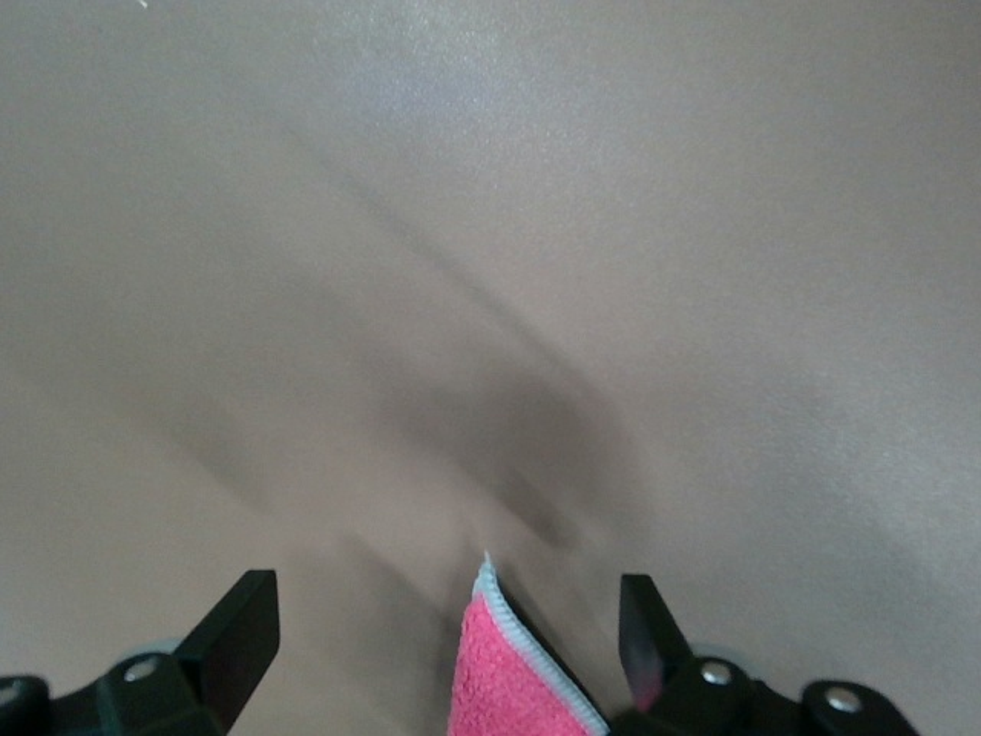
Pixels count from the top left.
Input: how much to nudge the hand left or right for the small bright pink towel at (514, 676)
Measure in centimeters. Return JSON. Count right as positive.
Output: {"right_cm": 1.7}
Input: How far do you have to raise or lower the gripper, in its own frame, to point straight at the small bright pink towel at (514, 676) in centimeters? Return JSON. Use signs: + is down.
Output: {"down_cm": 3.0}
